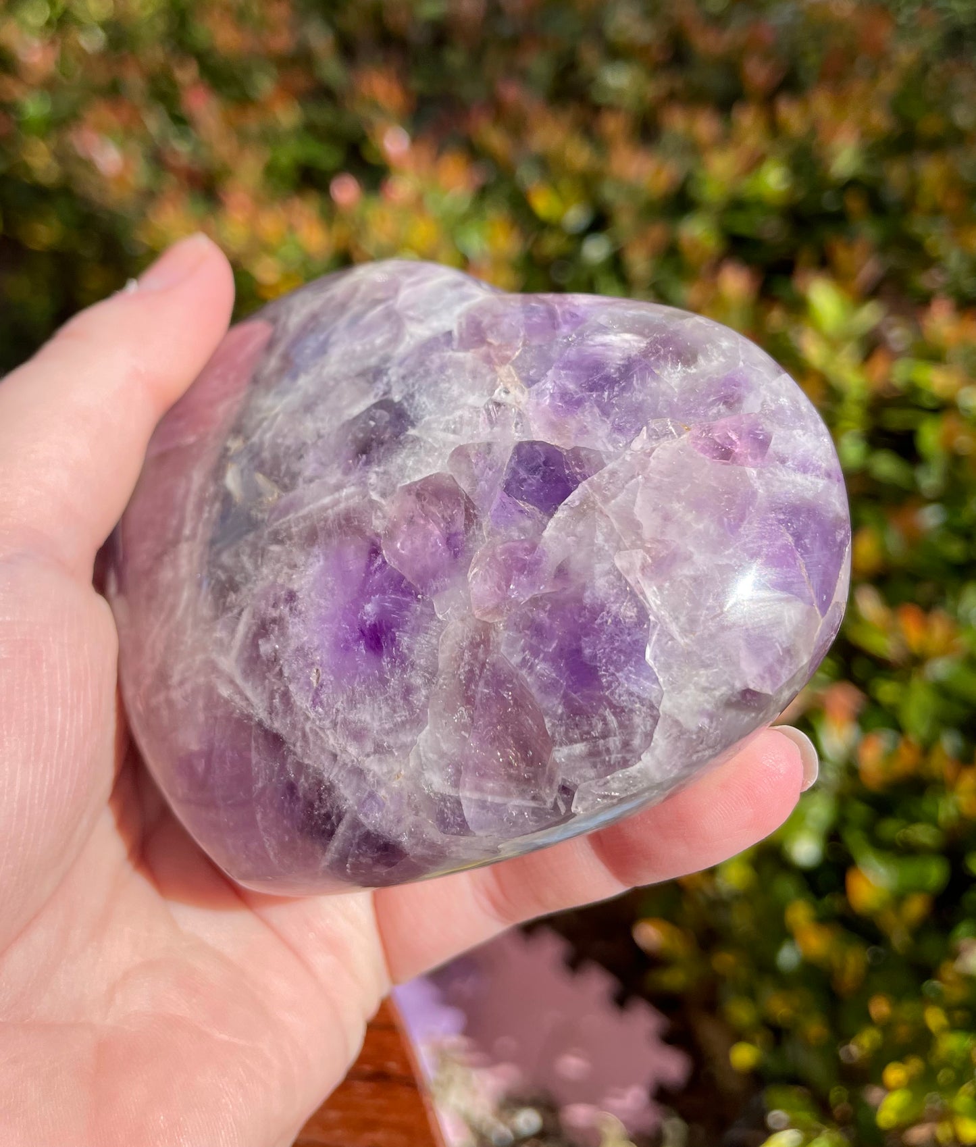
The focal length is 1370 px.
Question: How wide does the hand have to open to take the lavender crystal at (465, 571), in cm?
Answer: ~9.3 centimeters

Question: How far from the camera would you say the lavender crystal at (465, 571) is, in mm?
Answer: ~170 millimeters

